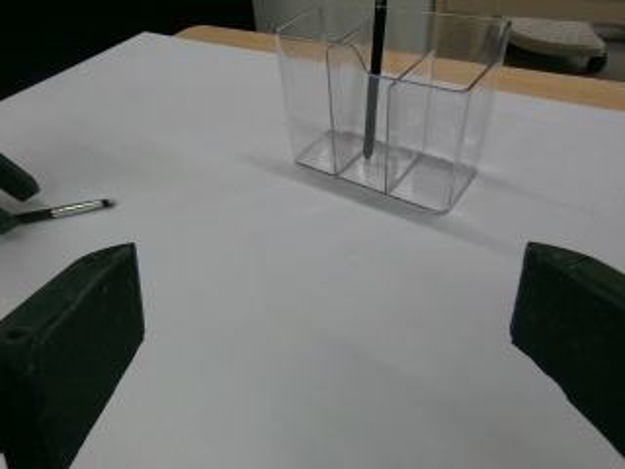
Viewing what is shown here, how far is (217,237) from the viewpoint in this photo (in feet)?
0.928

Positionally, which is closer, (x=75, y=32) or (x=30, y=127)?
(x=30, y=127)

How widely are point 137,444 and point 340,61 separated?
22.7 cm

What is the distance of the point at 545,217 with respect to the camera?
0.267 meters

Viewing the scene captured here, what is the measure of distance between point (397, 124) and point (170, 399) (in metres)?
0.194

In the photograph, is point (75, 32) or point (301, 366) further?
point (75, 32)

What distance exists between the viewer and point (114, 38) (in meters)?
1.351

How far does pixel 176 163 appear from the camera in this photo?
35.4cm

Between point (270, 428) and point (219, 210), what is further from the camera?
point (219, 210)

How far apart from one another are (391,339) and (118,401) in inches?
5.49

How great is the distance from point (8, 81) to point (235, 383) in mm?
1308

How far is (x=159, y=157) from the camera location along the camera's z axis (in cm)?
36.3

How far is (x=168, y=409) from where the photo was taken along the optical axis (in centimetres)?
19.9

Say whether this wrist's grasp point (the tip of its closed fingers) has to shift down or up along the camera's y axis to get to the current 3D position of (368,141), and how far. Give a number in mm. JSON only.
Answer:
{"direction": "up", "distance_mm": 66}

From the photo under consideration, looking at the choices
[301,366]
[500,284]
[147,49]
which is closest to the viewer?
[301,366]

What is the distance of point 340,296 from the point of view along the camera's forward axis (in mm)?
239

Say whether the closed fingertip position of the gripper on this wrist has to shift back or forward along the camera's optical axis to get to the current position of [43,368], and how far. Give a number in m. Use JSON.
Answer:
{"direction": "back", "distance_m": 0.055}

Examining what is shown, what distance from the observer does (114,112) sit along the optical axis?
0.438 meters

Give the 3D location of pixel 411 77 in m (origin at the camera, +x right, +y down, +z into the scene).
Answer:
(0.064, -0.103, 0.280)

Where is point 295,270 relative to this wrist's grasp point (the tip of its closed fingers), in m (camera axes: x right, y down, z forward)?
(-0.012, 0.015, 0.143)

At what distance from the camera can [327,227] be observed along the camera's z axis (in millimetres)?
280

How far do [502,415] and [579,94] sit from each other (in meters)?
0.344

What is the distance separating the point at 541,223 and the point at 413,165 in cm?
8.5

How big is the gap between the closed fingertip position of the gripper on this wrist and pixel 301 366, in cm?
11.4

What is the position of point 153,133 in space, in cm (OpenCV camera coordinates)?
(-15.2, -9.6, 39.5)

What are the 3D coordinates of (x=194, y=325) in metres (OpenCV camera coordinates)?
(-0.066, 0.051, 0.233)

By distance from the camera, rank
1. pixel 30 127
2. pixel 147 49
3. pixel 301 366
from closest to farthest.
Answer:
pixel 301 366 < pixel 30 127 < pixel 147 49
